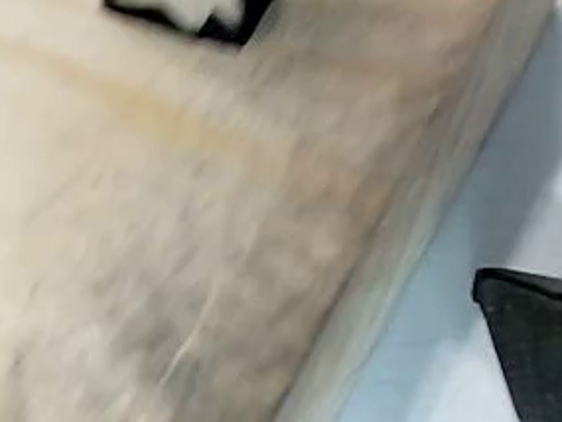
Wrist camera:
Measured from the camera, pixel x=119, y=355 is 89 mm away.
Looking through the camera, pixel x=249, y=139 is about 97 mm away.
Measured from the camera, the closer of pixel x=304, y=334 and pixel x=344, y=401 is pixel x=304, y=334.
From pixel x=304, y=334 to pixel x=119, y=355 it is 29 mm.
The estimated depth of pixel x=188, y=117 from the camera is 105 mm.
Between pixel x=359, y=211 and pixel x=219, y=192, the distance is 23 mm.
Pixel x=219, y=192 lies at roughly 95 mm from the camera.
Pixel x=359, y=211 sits 87 mm from the camera.
